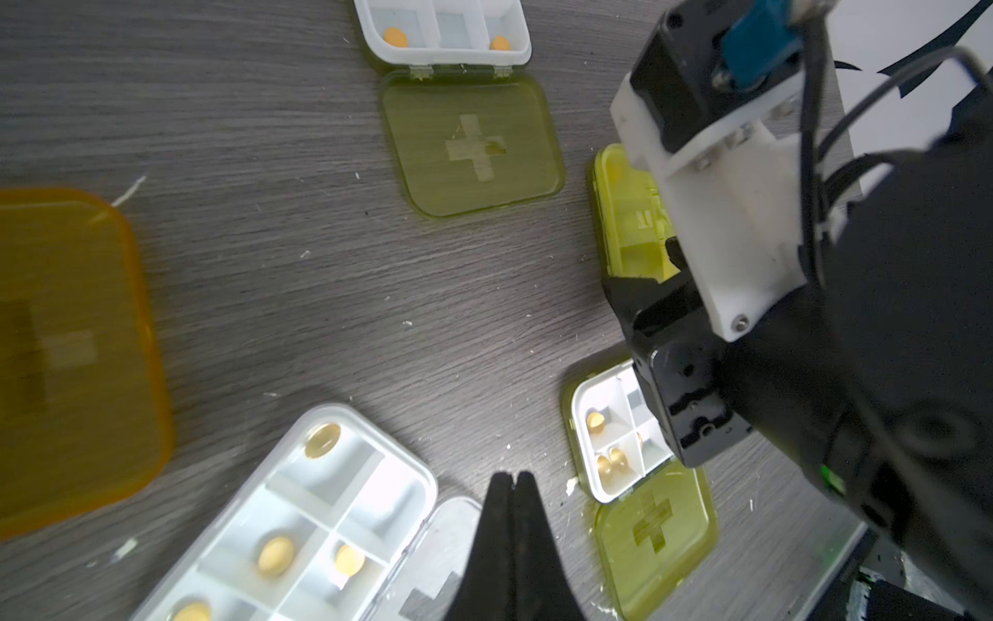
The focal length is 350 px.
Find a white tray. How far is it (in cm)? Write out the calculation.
Position in the image: (608, 393)
Edge pixels: (589, 379), (635, 482)
Size in the image = sqrt((635 - 589)^2 + (482 - 379)^2) = 113 px
Real size: about 6.9 cm
Depth = focal length * real size / size in the image = 350 * 6.9 / 113 = 21.4 cm
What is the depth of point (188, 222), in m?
0.135
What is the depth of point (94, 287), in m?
0.118
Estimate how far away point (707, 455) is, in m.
0.138
